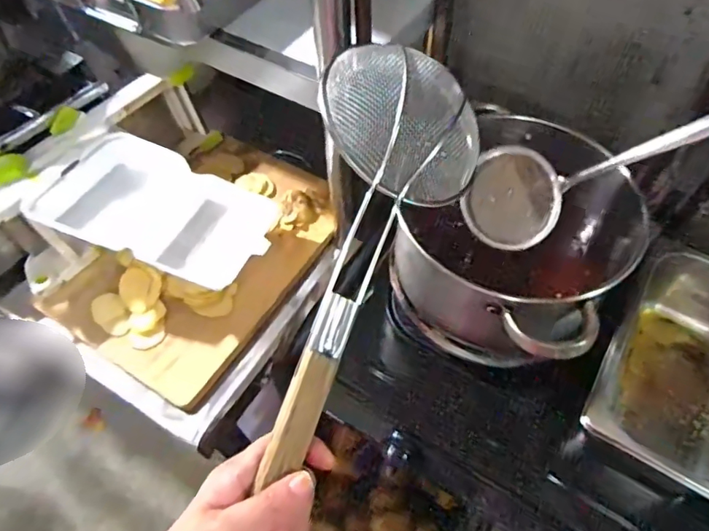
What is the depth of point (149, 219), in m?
0.638
